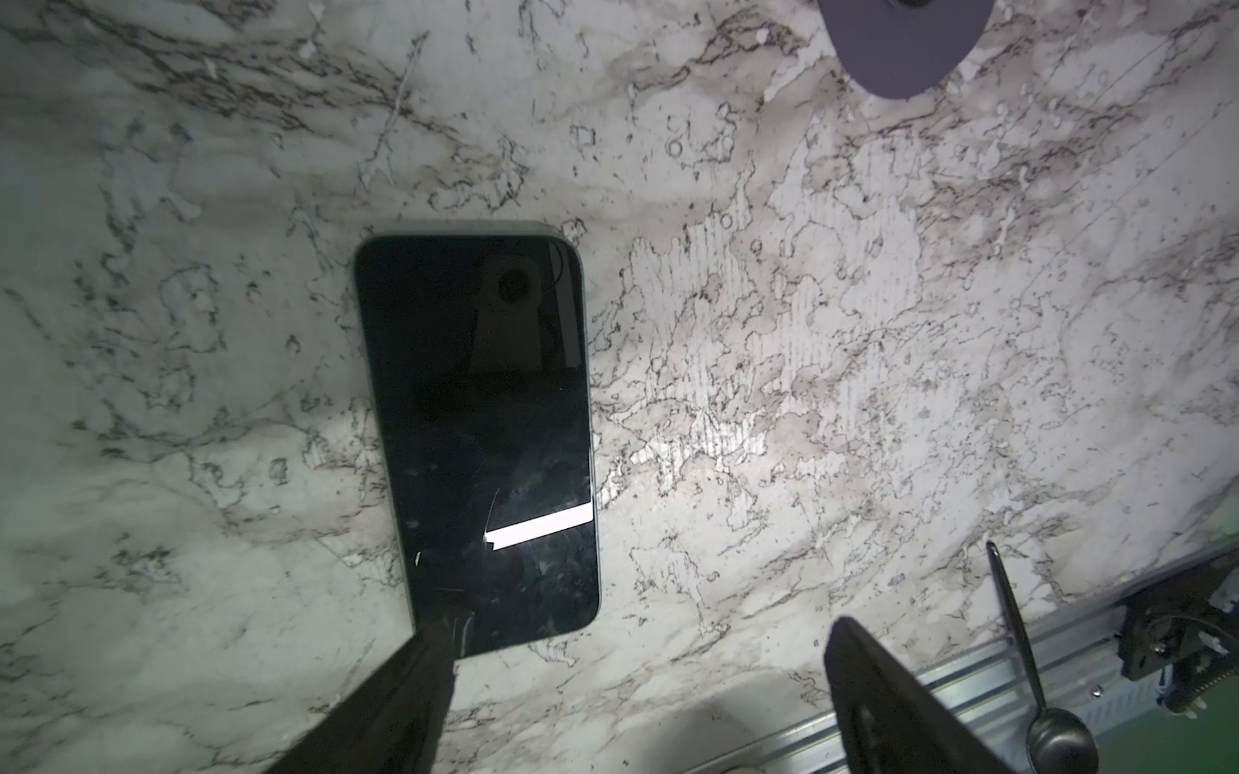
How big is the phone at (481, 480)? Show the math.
True size ≈ 14.5 cm
Edge pixels: (465, 234), (493, 649)
Apparent size = √((493 − 465)² + (649 − 234)²) = 416 px
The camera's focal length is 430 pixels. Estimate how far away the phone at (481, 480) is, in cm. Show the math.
Depth = focal length × true size / apparent size = 430 × 14.5 / 416 = 15.0 cm
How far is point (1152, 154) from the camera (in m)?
0.215
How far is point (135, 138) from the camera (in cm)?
11.7
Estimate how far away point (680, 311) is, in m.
0.170
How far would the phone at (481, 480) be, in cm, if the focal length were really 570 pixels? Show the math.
Depth = focal length × true size / apparent size = 570 × 14.5 / 416 = 19.9 cm
